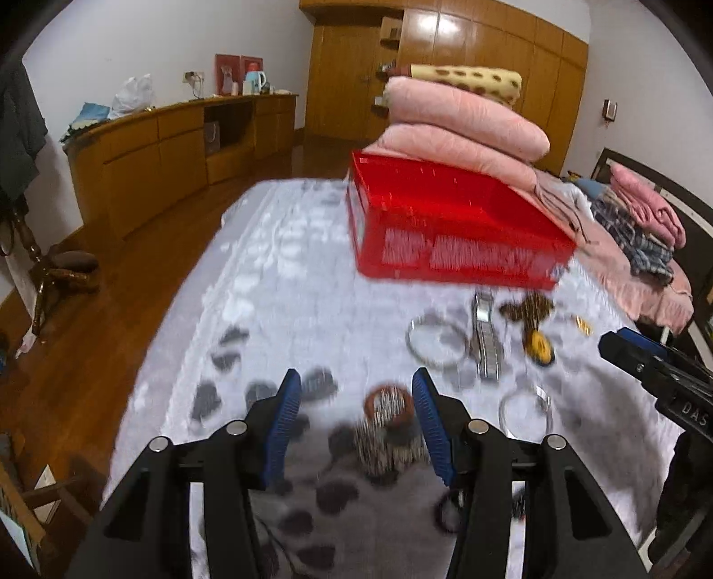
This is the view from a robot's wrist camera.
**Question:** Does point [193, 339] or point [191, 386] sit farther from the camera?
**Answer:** point [193, 339]

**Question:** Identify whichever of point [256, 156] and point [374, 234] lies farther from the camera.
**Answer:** point [256, 156]

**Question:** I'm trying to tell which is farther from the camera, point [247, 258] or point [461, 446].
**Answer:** point [247, 258]

